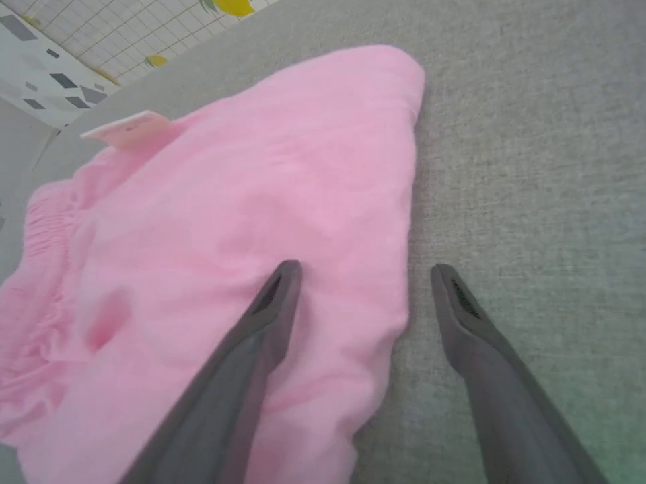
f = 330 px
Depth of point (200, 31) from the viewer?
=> 87.3 centimetres
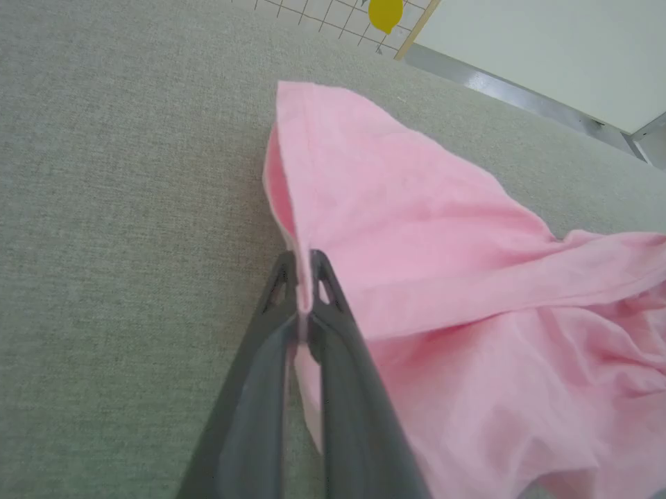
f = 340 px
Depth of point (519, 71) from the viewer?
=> 110.0 centimetres
